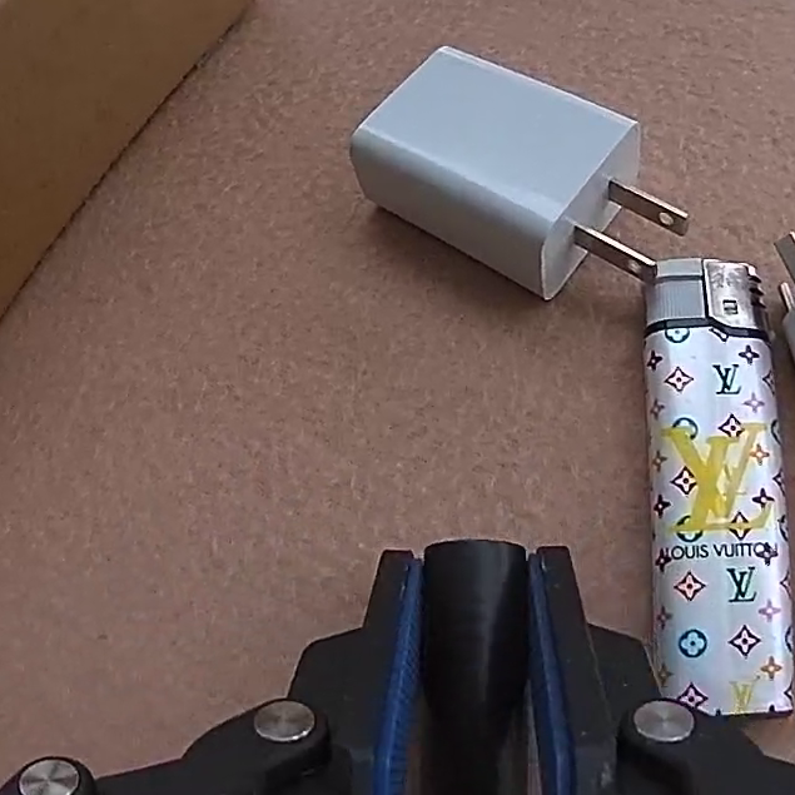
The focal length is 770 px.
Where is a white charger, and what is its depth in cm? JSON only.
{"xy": [520, 173], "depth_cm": 13.5}
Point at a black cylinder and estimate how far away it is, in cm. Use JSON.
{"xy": [478, 580], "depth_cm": 11.2}
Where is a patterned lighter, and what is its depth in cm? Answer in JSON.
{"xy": [721, 649], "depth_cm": 10.9}
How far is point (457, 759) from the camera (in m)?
0.104
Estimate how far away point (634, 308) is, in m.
0.146
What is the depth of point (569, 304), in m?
0.149
